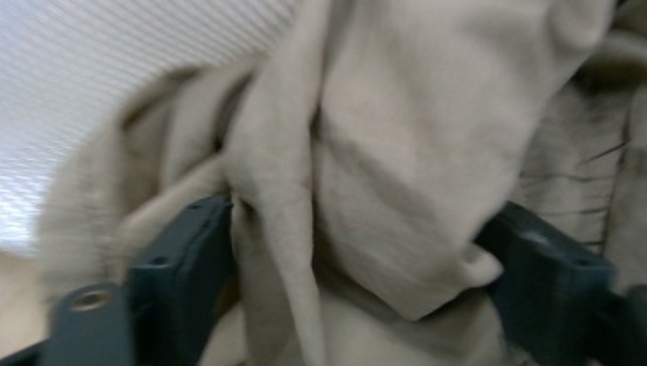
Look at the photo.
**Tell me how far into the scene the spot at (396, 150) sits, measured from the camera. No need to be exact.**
That's 8 cm.

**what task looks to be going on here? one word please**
grasping

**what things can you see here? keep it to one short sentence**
a crumpled greyish-beige fabric item, two dark gripper fingers and a pale textured surface.

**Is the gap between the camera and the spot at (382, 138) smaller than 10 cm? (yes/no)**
Yes.

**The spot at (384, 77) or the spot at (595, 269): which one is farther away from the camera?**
the spot at (384, 77)

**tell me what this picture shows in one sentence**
a blurry close-up of dark gripper fingers on either side of a bunched-up greyish-beige fabric, with a whitish textured surface behind it.

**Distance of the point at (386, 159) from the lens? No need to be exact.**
Maybe 8 cm.

